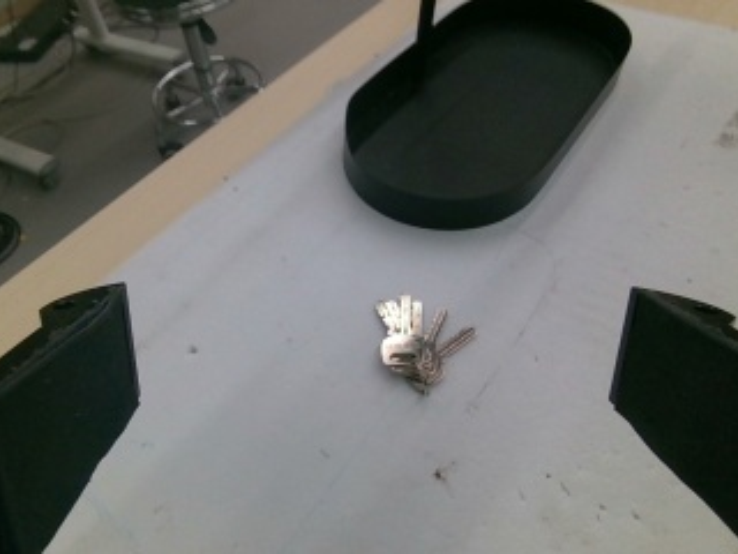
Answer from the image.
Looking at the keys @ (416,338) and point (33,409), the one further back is the keys @ (416,338).
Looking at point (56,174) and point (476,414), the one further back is point (56,174).
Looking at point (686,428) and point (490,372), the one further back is point (490,372).
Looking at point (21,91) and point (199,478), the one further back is point (21,91).
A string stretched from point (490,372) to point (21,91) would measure 81 inches.
